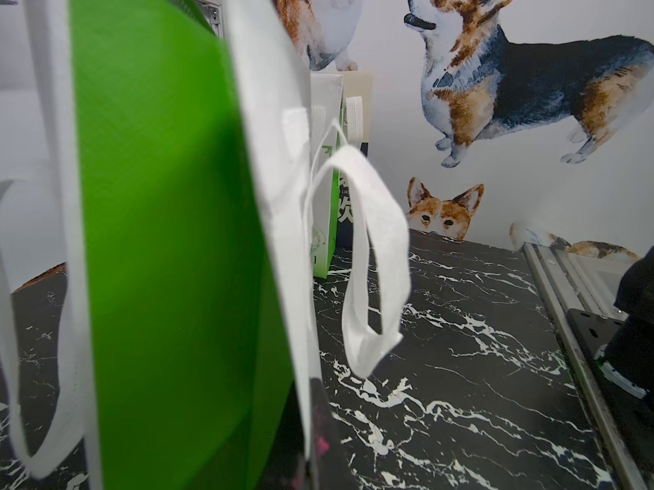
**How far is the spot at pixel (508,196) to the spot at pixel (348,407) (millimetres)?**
Just about 519 millimetres.

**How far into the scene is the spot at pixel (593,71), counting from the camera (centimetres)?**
Approximately 45.9 centimetres.

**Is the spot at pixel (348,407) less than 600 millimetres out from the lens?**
yes

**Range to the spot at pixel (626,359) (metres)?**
The spot at pixel (626,359) sits about 0.315 metres away.

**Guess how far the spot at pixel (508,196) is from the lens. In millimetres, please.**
I'd estimate 578 millimetres.

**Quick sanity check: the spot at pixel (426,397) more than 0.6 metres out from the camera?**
no

